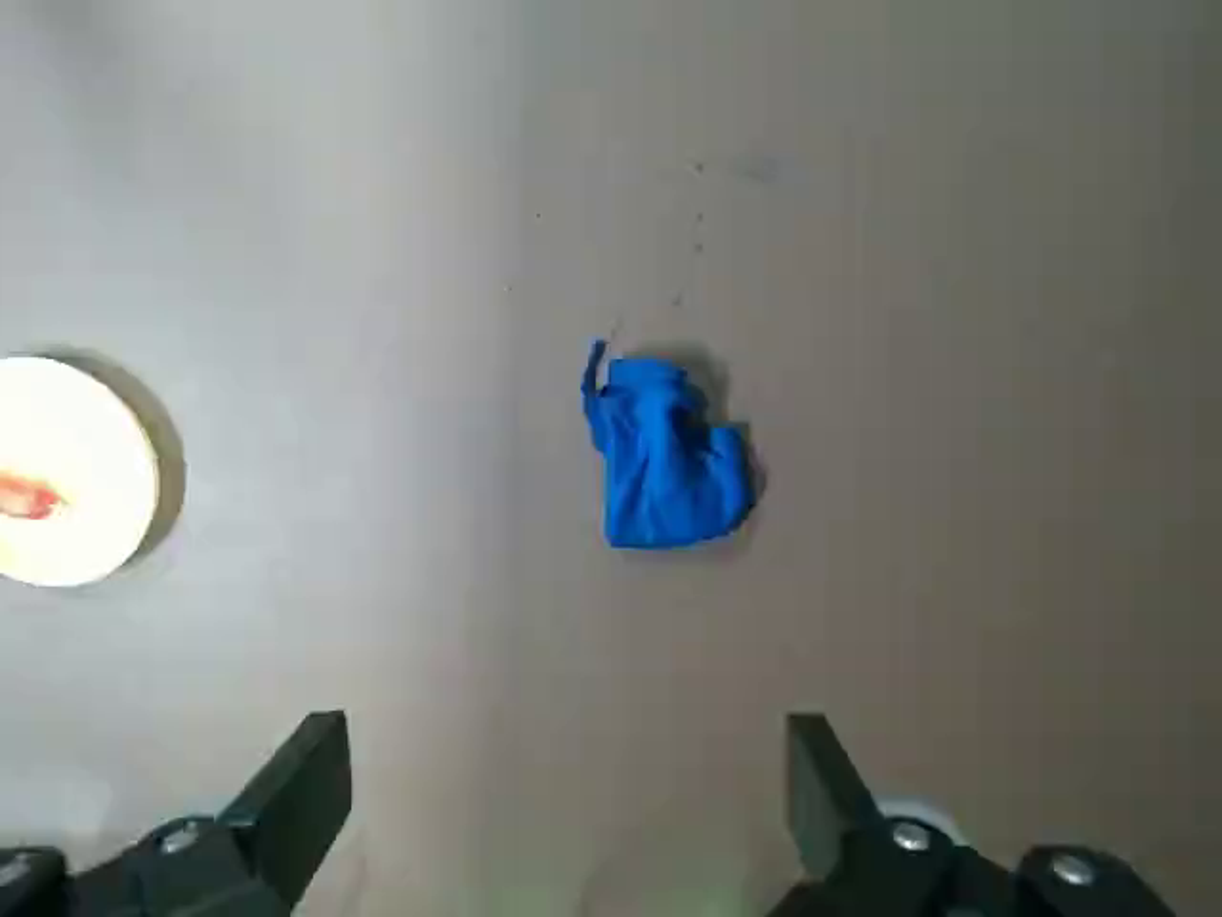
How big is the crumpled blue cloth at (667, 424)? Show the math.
True size ≈ 14.6 cm
Edge pixels: (656, 357), (689, 548)
Size in the image = √((689 − 656)² + (548 − 357)²) = 194 px
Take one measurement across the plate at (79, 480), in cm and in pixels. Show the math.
True size ≈ 17.3 cm
Edge pixels: (79, 369), (79, 583)
Size in the image = 583 − 369 = 214 px
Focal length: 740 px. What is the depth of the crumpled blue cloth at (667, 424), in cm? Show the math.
Depth = focal length × true size / size in the image = 740 × 14.6 / 194 = 55.7 cm
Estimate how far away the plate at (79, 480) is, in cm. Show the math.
Depth = focal length × true size / size in the image = 740 × 17.3 / 214 = 59.8 cm
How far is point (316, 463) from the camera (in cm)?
58.7
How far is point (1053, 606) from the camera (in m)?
0.580
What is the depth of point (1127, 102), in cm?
51.7
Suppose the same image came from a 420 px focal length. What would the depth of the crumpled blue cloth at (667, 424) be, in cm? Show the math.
Depth = focal length × true size / size in the image = 420 × 14.6 / 194 = 31.6 cm
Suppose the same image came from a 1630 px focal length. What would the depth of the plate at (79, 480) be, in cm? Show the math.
Depth = focal length × true size / size in the image = 1630 × 17.3 / 214 = 131.8 cm
